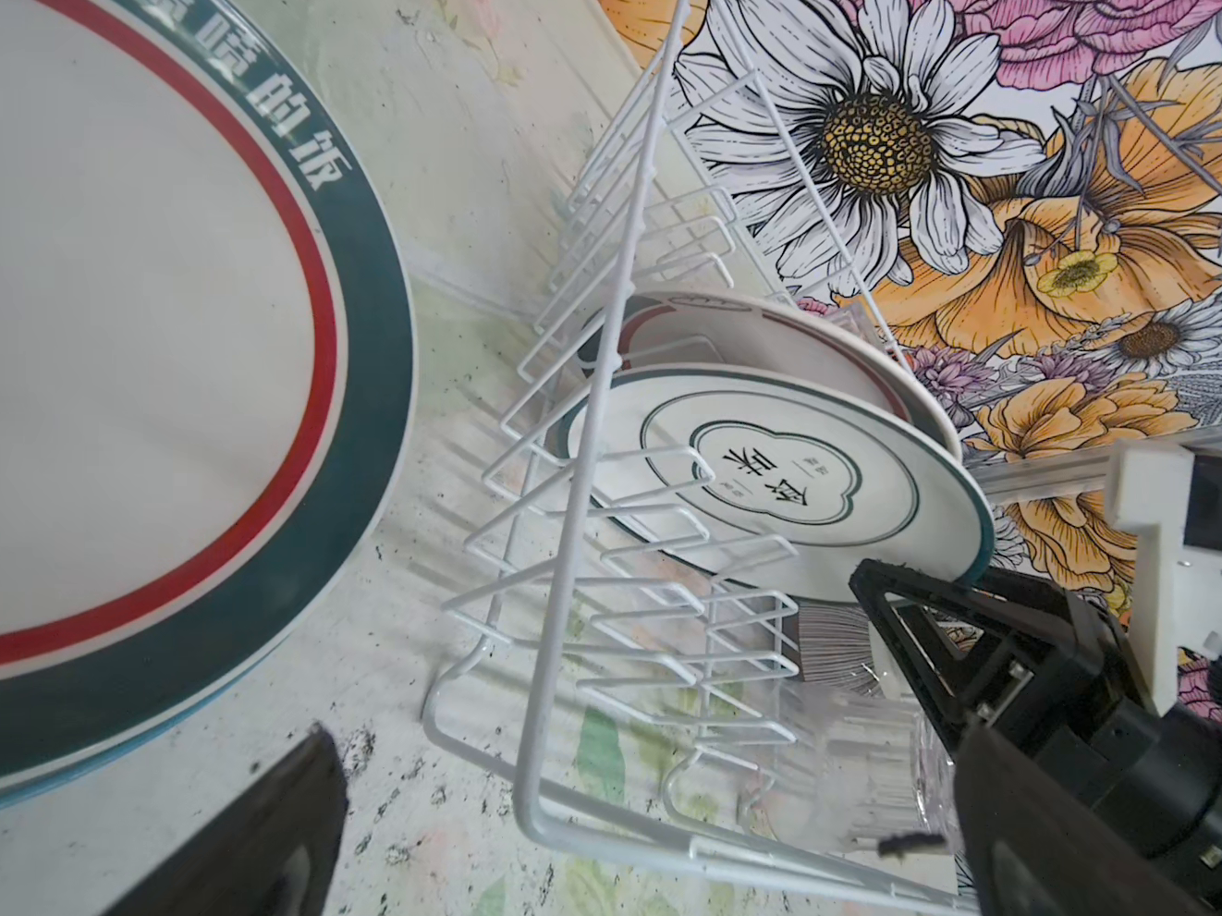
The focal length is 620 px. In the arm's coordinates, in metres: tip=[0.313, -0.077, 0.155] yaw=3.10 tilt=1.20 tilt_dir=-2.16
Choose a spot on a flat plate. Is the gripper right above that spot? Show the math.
Flat plate: pixel (76, 314)
Going straight down, the gripper lands at: (223, 763)
Error right in the picture ≈ -0.066 m
Error up in the picture ≈ 0.091 m
Picture right, in the arm's axes = (cos(yaw), sin(yaw)) = (cos(3.10), sin(3.10)) = (-0.999, 0.042)
Picture up, in the arm's axes = (-sin(yaw), cos(yaw)) = (-0.042, -0.999)
Move = error right * picture right + error up * picture up = -0.066 * (-0.999, 0.042) + 0.091 * (-0.042, -0.999) = (0.062, -0.094) m
Target = tip + move = (0.313, -0.077) + (0.062, -0.094) = (0.375, -0.171) m
Length of the move = sqrt(0.062^2 + (-0.094)^2) = 0.113 m
Lined up (within 0.02 m)? 0.113 >= 0.02, so no
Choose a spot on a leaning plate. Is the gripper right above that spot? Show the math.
Leaning plate: pixel (797, 476)
Going straight down, the gripper lands at: (223, 763)
Error right in the picture ≈ 0.163 m
Error up in the picture ≈ 0.103 m
Picture right, in the arm's axes = (cos(yaw), sin(yaw)) = (cos(3.10), sin(3.10)) = (-0.999, 0.042)
Picture up, in the arm's axes = (-sin(yaw), cos(yaw)) = (-0.042, -0.999)
Move = error right * picture right + error up * picture up = 0.163 * (-0.999, 0.042) + 0.103 * (-0.042, -0.999) = (-0.167, -0.096) m
Target = tip + move = (0.313, -0.077) + (-0.167, -0.096) = (0.146, -0.173) m
Length of the move = sqrt((-0.167)^2 + (-0.096)^2) = 0.193 m
Lined up (within 0.02 m)? 0.193 >= 0.02, so no
